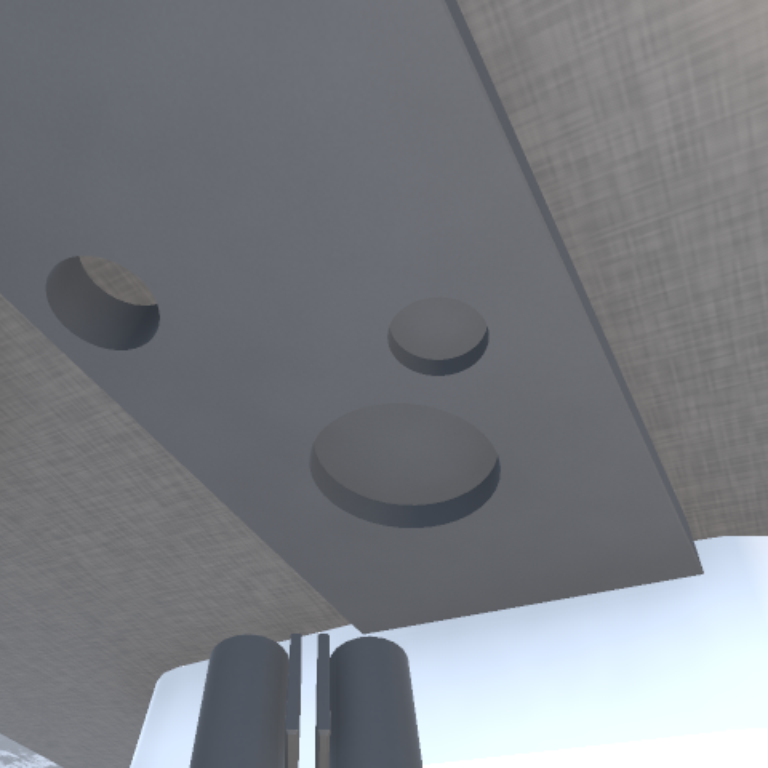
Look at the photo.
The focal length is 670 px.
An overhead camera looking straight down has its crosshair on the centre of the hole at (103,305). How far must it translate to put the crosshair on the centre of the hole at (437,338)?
approximately 7.0 centimeters
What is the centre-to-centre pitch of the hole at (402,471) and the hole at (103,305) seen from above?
approximately 8.0 centimeters
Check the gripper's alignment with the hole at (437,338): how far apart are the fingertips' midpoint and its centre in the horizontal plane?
approximately 2.0 centimeters
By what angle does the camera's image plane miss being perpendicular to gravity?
approximately 43 deg
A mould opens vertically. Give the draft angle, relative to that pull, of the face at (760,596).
approximately 0 deg
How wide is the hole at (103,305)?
approximately 2.4 centimeters
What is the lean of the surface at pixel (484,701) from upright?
approximately 0 deg
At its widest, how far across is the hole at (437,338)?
approximately 2.0 centimeters
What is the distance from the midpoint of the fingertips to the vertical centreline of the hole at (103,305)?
approximately 5.5 centimeters
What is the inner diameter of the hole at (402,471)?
approximately 4.7 centimeters
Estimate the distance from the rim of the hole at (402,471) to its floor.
approximately 0.8 centimeters
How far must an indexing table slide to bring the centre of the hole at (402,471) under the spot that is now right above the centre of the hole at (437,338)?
approximately 4.2 centimeters
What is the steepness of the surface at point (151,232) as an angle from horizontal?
approximately 0 deg
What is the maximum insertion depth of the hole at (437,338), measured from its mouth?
approximately 0.5 centimeters
